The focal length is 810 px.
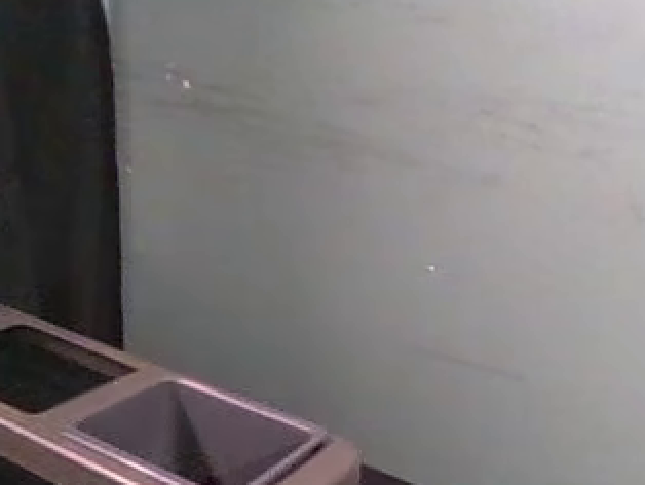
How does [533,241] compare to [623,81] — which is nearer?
[623,81]

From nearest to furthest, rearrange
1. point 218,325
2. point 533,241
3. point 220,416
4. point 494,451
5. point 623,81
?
point 220,416, point 623,81, point 533,241, point 494,451, point 218,325

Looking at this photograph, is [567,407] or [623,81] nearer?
[623,81]

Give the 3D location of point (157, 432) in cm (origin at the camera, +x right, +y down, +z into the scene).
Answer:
(-5.5, 6.3, 26.7)

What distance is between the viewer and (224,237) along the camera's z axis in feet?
3.075

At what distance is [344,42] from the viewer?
0.804 metres

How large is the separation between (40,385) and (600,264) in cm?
56.5

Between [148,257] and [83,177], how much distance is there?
125 millimetres

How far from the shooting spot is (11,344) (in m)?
0.294

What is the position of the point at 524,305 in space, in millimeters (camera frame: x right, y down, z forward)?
(192, 60, 762)

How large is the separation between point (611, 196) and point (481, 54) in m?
0.172

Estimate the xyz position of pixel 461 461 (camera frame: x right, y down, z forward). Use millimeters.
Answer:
(146, 231, 837)

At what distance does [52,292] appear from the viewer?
0.995m

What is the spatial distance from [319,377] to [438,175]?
10.89 inches

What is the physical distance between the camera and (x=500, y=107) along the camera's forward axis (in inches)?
28.93

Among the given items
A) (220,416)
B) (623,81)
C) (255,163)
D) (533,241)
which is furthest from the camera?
(255,163)

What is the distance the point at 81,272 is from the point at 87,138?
6.41 inches

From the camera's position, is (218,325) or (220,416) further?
(218,325)

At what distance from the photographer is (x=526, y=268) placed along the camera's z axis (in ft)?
2.472

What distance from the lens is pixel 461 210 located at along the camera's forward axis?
77.6cm

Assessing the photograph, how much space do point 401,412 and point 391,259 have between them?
16.9cm

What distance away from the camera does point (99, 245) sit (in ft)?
3.221

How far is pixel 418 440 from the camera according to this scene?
0.860 meters
